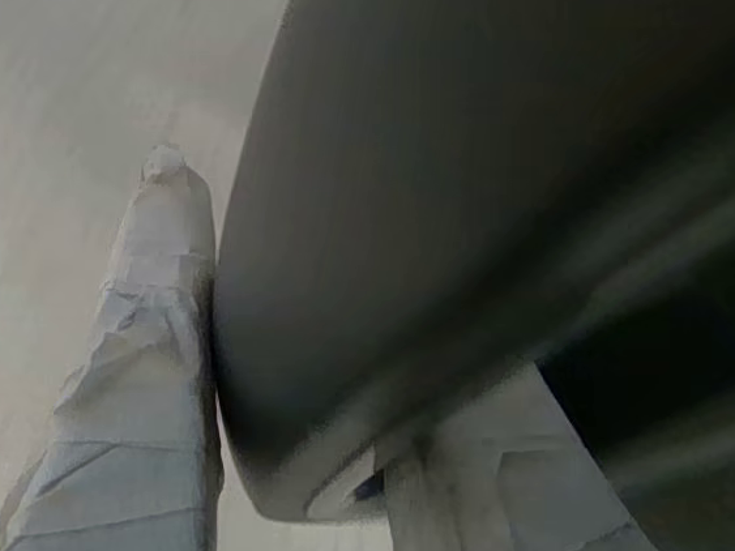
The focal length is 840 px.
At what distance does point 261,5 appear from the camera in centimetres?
22.6

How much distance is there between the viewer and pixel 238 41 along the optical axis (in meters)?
0.218

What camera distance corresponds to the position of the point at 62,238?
0.609 feet

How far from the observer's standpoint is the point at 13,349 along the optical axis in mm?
173

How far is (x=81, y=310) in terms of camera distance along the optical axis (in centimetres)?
18.0

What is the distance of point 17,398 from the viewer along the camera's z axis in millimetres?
170

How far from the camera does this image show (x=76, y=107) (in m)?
0.199

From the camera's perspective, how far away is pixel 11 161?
18.9 cm

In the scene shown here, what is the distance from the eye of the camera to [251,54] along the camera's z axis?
0.720 feet
